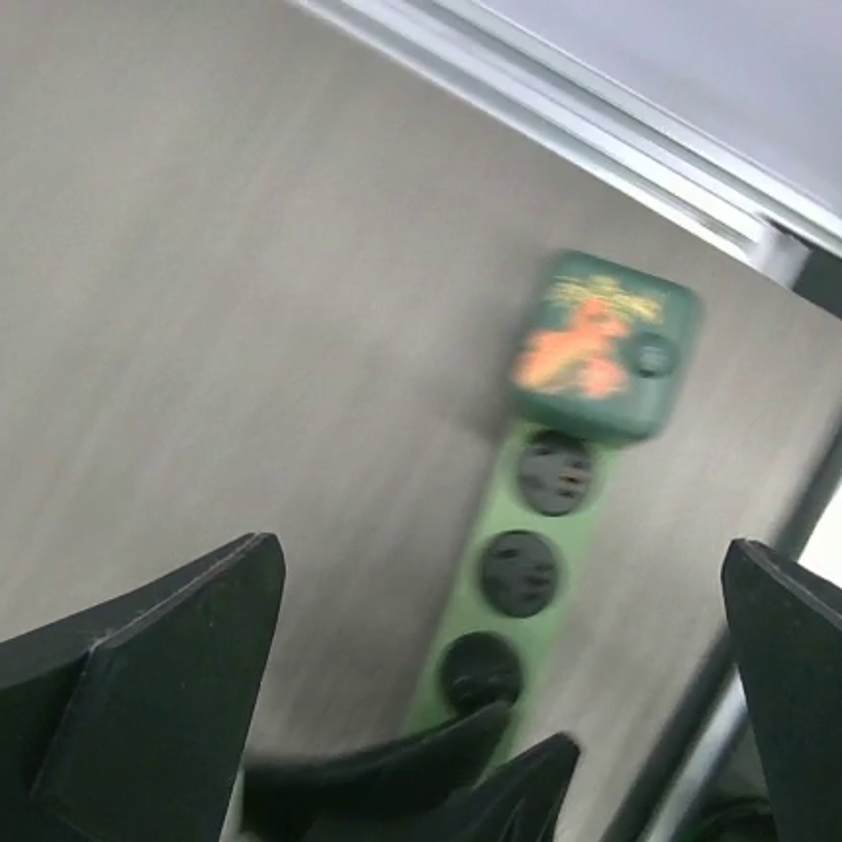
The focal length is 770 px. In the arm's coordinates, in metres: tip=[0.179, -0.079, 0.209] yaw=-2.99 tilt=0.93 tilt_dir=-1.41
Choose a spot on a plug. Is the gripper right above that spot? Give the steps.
Plug: at (602, 349)
Spot straight below the gripper: (509, 534)
Gap right in the image ≈ 0.032 m
Gap up in the image ≈ 0.065 m
Image right, in the arm's axes = (cos(yaw), sin(yaw)) = (cos(-2.99), sin(-2.99)) = (-0.989, -0.151)
Image up, in the arm's axes = (-sin(yaw), cos(yaw)) = (0.151, -0.989)
Move = gap right * image right + gap up * image up = 0.032 * (-0.989, -0.151) + 0.065 * (0.151, -0.989) = (-0.022, -0.069) m
Target = tip + move = (0.179, -0.079) + (-0.022, -0.069) = (0.157, -0.148) m
Distance to move = sqrt((-0.022)^2 + (-0.069)^2) = 0.072 m
Lined up (within 0.02 m)? 0.072 >= 0.02, so no
